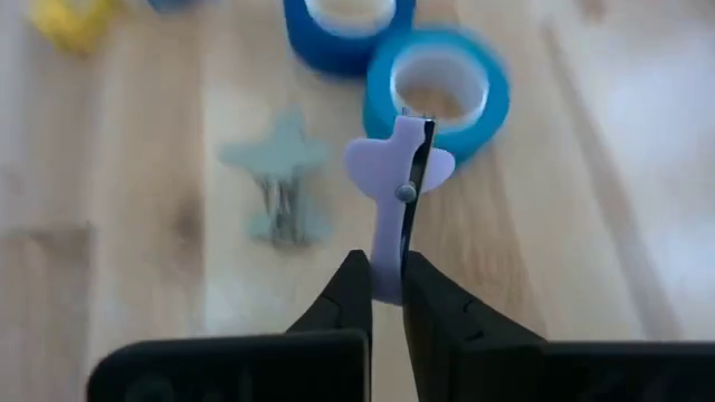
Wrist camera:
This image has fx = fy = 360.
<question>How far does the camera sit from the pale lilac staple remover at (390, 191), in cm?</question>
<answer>That's 10.0cm.</answer>
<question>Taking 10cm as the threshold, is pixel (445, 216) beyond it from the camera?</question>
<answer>Yes</answer>
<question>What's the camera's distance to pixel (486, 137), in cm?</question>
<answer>Maybe 14.9cm.</answer>
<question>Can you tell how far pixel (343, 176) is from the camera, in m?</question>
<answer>About 0.166m from the camera.</answer>
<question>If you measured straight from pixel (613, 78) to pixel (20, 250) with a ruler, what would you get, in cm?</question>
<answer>It's about 29.3cm.</answer>
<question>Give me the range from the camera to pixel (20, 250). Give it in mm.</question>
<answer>It's about 146mm away.</answer>
